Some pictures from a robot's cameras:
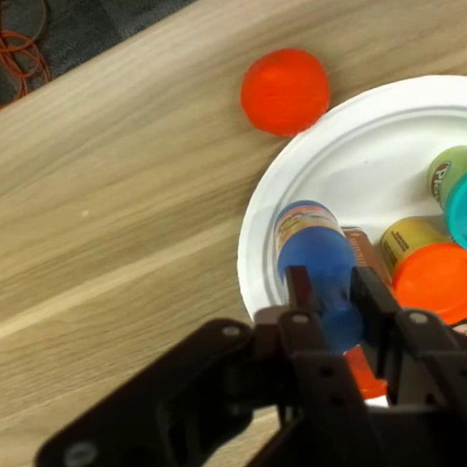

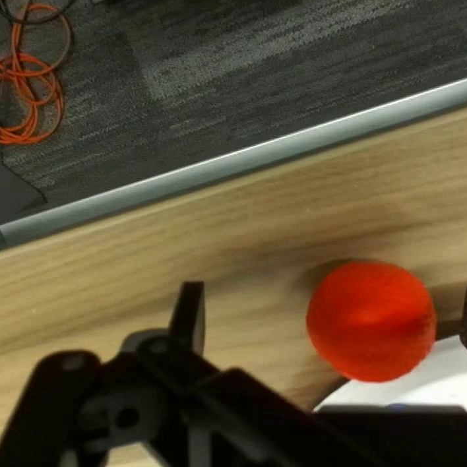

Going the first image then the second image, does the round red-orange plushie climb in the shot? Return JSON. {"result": "no"}
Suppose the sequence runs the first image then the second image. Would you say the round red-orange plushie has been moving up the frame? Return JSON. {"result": "no"}
